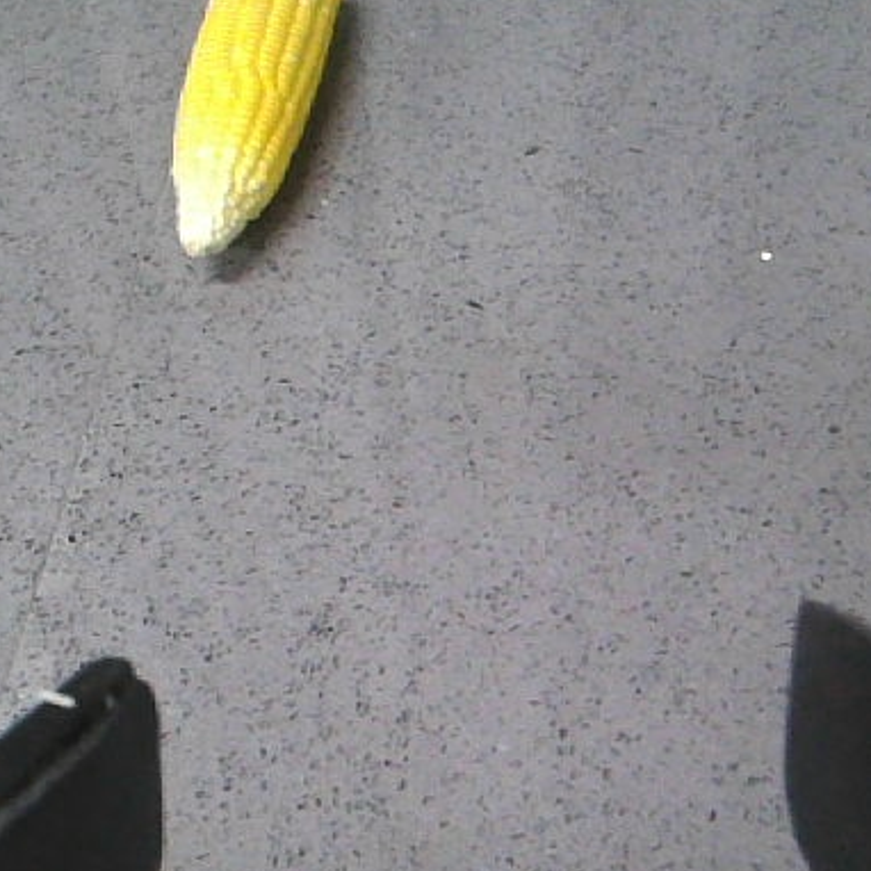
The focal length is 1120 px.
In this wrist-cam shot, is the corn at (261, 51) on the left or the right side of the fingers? Left
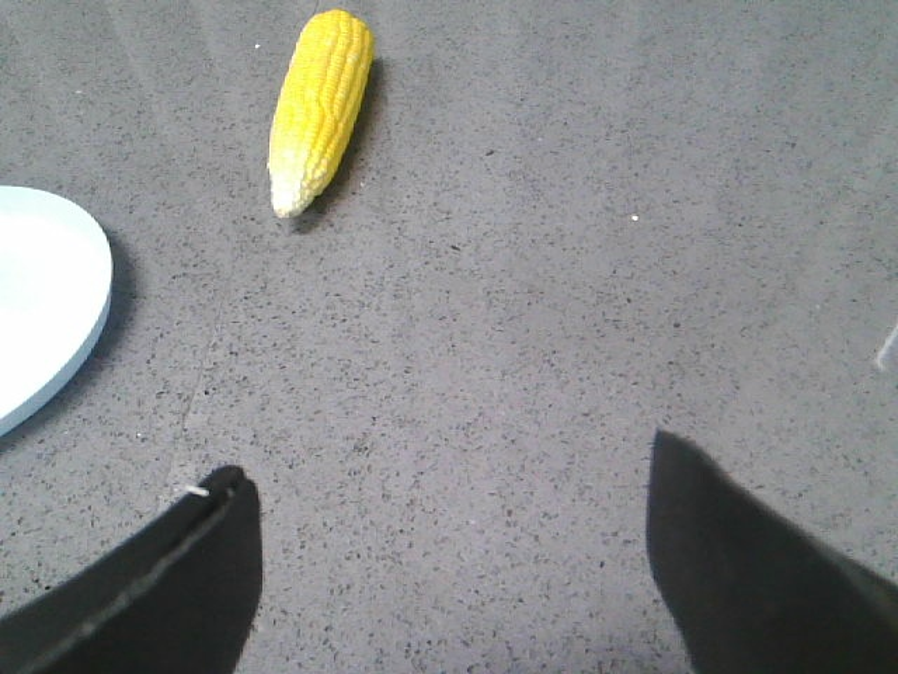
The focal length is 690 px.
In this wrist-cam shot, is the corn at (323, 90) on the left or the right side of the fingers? Left
